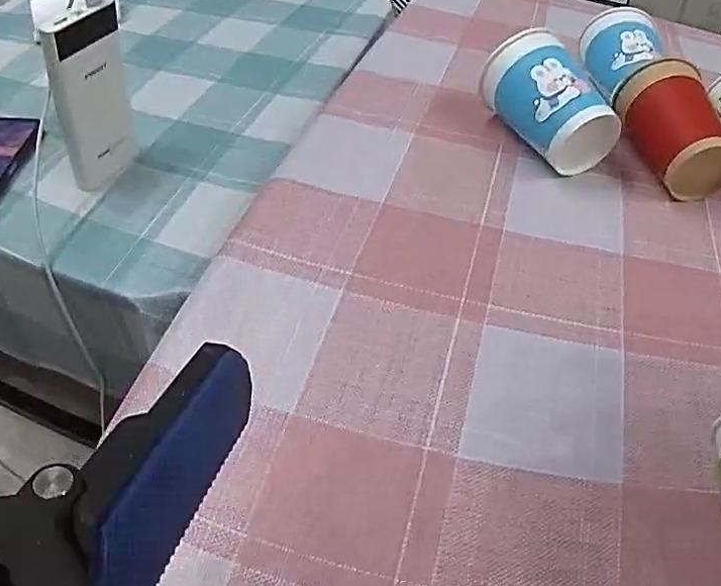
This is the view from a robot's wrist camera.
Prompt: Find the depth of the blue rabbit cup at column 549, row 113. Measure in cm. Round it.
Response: 37

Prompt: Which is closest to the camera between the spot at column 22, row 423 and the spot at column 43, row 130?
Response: spot at column 43, row 130

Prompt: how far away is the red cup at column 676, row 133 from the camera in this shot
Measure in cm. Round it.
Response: 36

